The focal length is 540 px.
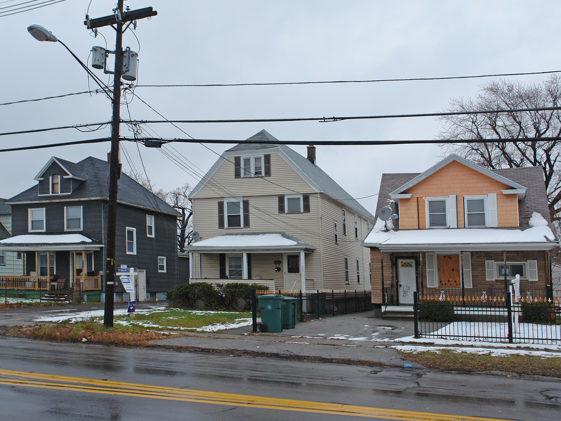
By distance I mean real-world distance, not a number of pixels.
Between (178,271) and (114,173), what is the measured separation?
1063 inches

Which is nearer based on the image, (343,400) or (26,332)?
(343,400)

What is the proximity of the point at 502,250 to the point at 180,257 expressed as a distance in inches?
1073

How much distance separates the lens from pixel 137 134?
55.7 ft

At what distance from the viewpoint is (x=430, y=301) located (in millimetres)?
20112

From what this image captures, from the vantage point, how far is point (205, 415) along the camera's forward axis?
22.5 feet

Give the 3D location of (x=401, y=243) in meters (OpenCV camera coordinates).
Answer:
(5.03, 1.39, 22.55)

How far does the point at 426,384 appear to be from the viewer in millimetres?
9531

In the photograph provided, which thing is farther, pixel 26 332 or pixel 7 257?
pixel 7 257

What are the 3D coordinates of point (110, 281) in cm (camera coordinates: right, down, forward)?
(-509, 213, 1615)

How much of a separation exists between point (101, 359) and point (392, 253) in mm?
15769

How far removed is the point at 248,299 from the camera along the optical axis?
24.9 m

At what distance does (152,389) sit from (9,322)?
41.1ft

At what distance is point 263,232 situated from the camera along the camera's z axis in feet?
101

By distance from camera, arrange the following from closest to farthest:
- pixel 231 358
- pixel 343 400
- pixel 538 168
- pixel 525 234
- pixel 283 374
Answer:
1. pixel 343 400
2. pixel 283 374
3. pixel 231 358
4. pixel 525 234
5. pixel 538 168

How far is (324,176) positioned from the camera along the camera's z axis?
38.4 m

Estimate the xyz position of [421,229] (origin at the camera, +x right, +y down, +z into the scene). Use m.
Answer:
(6.42, 0.85, 24.68)

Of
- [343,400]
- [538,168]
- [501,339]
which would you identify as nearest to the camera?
[343,400]

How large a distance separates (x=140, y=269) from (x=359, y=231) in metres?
16.1

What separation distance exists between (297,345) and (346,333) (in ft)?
11.4

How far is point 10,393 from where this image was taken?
7825 mm

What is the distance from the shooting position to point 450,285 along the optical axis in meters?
23.9

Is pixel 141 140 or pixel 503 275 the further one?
pixel 503 275
